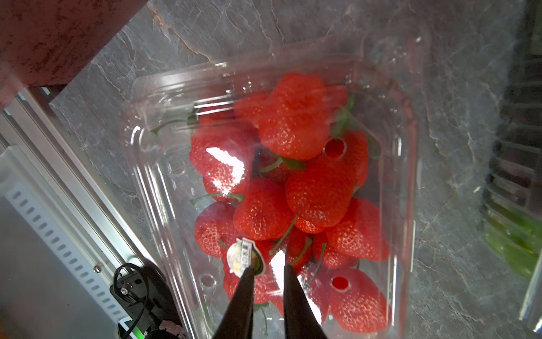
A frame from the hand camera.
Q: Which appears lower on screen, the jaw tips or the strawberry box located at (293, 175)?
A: the jaw tips
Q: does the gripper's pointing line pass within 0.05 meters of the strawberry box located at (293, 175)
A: yes
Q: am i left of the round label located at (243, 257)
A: no
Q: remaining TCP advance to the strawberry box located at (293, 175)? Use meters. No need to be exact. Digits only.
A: 0.04
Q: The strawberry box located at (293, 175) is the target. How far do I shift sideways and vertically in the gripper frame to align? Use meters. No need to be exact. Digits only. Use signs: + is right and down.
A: [0.01, -0.03]
